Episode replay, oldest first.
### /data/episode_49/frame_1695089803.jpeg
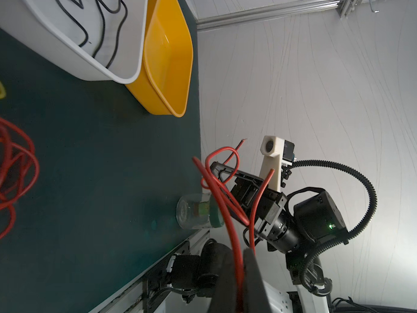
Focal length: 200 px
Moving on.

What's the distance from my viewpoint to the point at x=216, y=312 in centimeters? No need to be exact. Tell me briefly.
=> The depth is 6 cm.
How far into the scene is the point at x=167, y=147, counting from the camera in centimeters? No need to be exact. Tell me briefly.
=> Roughly 51 cm from the viewpoint.
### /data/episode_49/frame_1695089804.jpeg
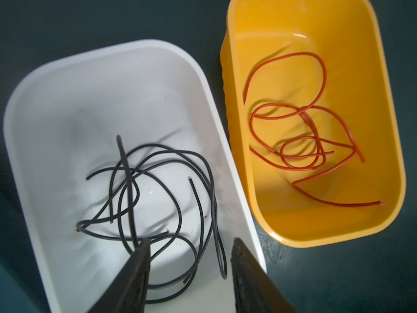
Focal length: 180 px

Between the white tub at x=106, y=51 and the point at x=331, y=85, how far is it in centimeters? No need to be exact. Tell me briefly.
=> Around 26 cm.
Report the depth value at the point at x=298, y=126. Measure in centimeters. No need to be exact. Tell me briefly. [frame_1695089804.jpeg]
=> Its depth is about 24 cm.
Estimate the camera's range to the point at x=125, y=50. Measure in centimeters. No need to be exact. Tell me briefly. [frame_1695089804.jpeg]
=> The depth is 14 cm.
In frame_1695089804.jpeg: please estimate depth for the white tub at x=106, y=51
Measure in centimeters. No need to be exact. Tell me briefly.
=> Somewhere near 13 cm.
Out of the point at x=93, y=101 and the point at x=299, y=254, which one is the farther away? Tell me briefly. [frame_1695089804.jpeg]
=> The point at x=299, y=254 is the farther one.
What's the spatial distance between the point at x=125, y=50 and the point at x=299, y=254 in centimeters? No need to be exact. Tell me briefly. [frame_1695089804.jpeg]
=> approx 28 cm
